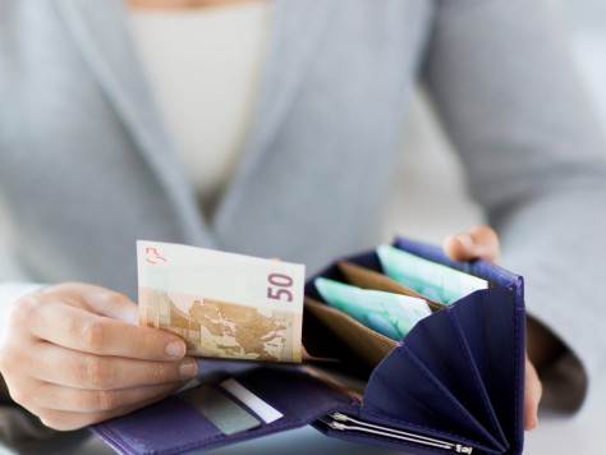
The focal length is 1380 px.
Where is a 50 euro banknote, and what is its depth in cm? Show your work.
Location: (223, 300)
Opposite edges: (137, 274), (302, 327)
Size in the image = √((302 − 137)² + (327 − 274)²) = 173 px
True size ≈ 8.0 cm
Distance = focal length × true size ÷ size in the image = 1380 × 8.0 ÷ 173 = 63.8 cm
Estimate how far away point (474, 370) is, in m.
0.62
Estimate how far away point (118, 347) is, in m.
0.65
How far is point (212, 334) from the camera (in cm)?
64.8
